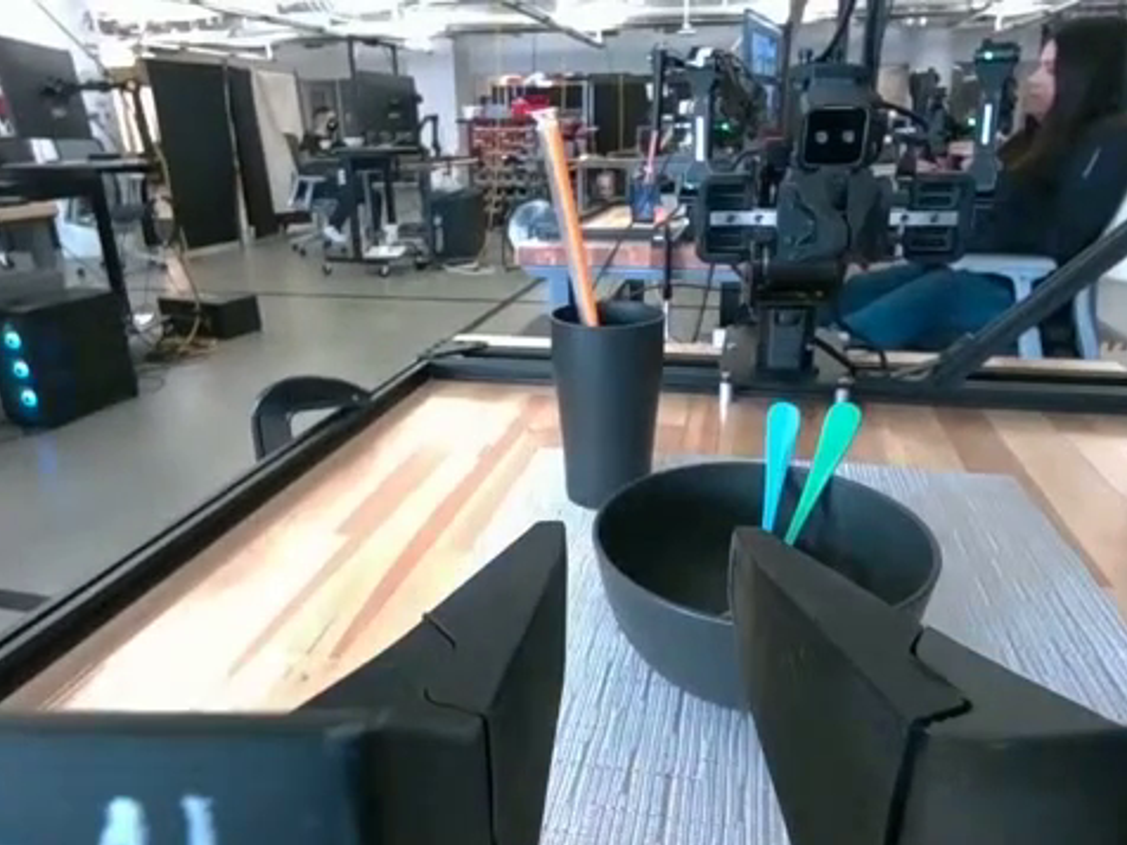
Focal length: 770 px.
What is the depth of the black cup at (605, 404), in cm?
51.1
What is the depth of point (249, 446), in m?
2.501
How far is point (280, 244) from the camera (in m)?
5.249
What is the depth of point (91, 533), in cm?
197.3
